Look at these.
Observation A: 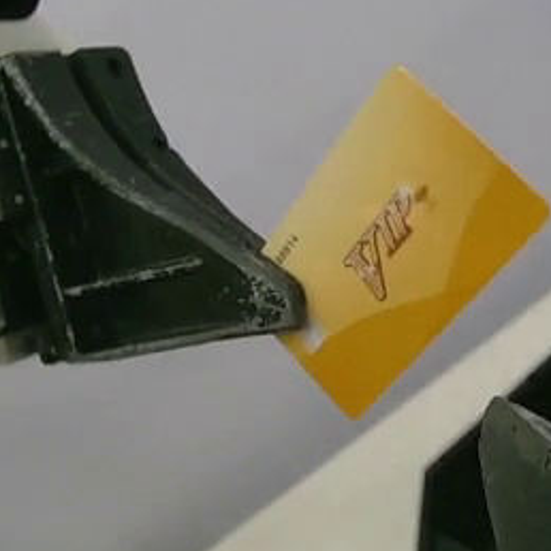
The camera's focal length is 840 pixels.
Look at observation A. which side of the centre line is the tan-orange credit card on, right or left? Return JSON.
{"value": "right"}
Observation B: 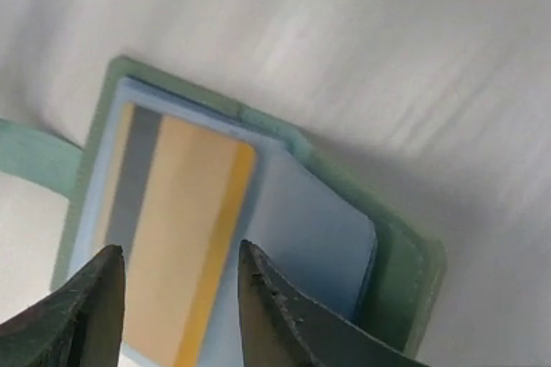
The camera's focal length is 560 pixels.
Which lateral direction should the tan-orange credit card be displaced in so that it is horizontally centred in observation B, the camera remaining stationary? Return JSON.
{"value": "right"}
